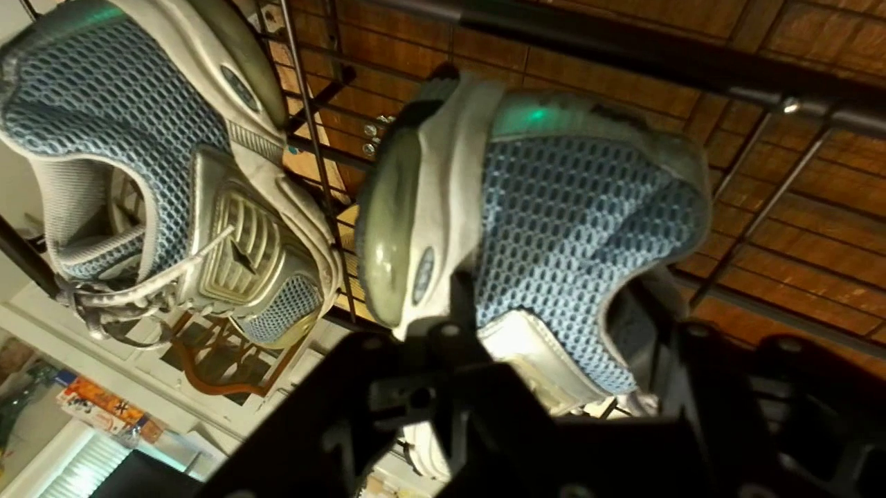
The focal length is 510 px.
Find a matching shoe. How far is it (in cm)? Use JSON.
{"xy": [142, 108], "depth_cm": 20.2}
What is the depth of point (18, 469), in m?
2.131
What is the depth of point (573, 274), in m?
0.141
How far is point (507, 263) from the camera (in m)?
0.144
